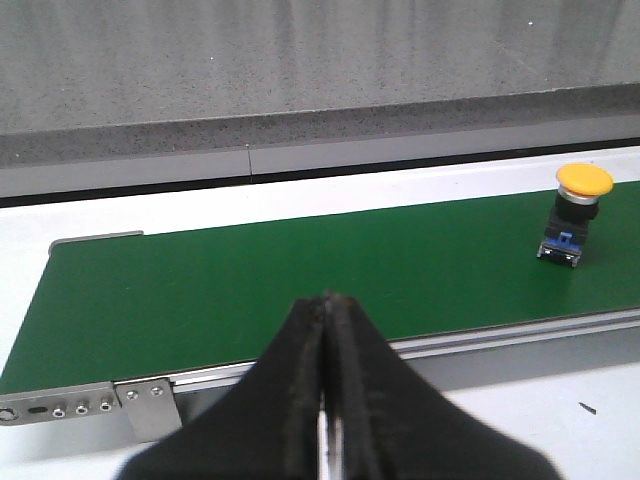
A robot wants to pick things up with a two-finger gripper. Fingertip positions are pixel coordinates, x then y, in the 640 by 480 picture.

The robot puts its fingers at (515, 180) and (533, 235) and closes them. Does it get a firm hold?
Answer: No

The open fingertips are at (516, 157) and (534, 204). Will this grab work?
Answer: No

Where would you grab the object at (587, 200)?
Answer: [[532, 200], [615, 223]]

